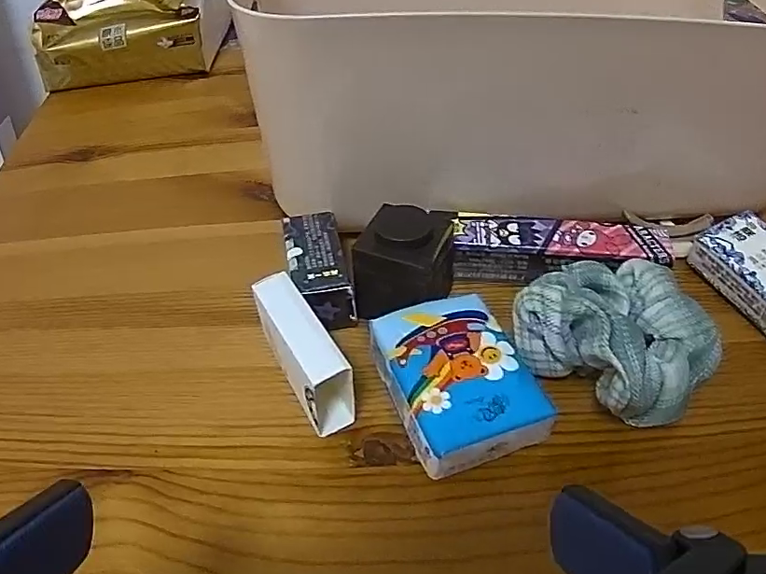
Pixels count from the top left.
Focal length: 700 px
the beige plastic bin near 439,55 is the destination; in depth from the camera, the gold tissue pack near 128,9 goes closer
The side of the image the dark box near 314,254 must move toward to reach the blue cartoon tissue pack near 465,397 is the right.
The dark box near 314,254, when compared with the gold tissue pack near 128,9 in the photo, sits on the right.
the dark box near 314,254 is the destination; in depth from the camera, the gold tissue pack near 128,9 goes closer
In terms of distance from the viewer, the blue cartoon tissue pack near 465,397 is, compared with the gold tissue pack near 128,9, closer.
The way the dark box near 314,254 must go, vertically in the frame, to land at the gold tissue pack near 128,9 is up.
